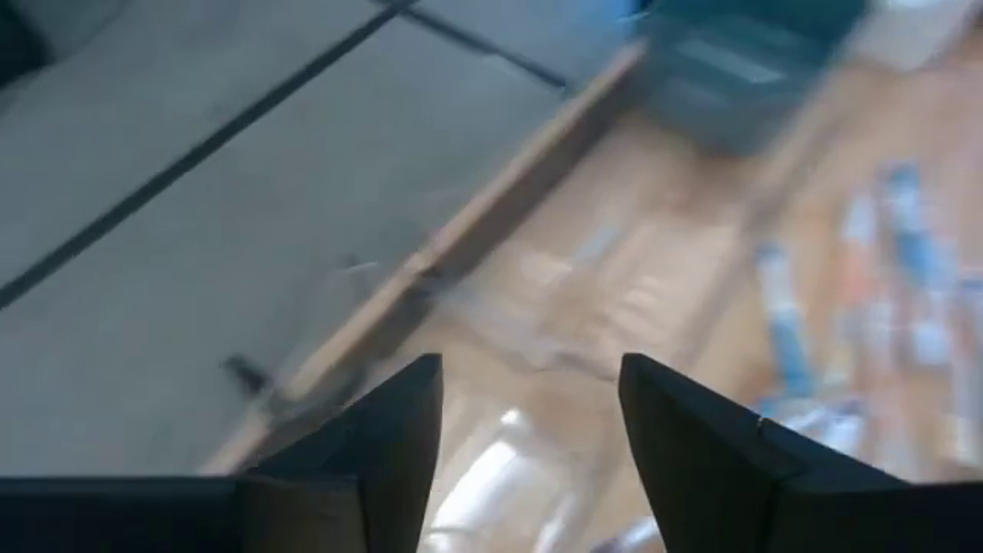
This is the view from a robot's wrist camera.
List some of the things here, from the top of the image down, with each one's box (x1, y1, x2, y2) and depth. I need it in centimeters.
- dark green plastic bin: [636, 0, 868, 155], 35.5 cm
- blue tube: [885, 163, 938, 287], 37.4 cm
- blue tube: [757, 244, 816, 398], 32.9 cm

